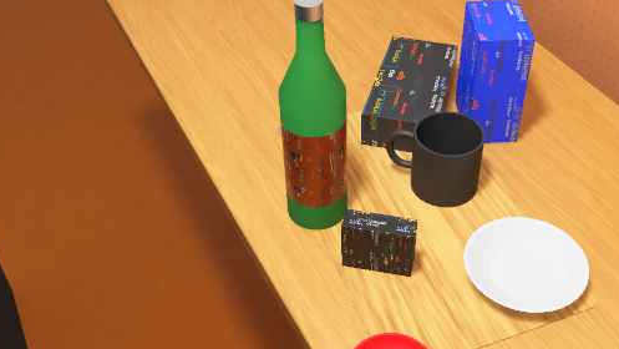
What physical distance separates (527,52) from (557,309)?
0.33 m

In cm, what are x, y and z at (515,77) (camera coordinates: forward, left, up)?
(98.6, -27.1, 12.7)

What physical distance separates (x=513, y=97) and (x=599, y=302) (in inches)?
11.79

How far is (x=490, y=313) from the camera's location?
0.85 metres

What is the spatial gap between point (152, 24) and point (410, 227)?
0.68 m

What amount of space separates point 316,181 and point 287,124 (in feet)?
0.27

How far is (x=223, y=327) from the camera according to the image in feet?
5.75

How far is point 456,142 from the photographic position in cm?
100.6

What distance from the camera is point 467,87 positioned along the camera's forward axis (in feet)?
3.41

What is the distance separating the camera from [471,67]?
1.01 m

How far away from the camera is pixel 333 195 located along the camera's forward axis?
0.92 meters

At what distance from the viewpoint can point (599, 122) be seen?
1.09 metres

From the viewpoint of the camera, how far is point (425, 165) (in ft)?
3.09

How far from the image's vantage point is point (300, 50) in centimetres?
80.7

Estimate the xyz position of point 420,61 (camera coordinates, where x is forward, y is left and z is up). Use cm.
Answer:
(112.0, -16.4, 16.7)

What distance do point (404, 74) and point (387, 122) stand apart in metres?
0.11

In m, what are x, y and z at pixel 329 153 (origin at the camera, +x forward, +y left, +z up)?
(0.875, -0.023, 0.024)
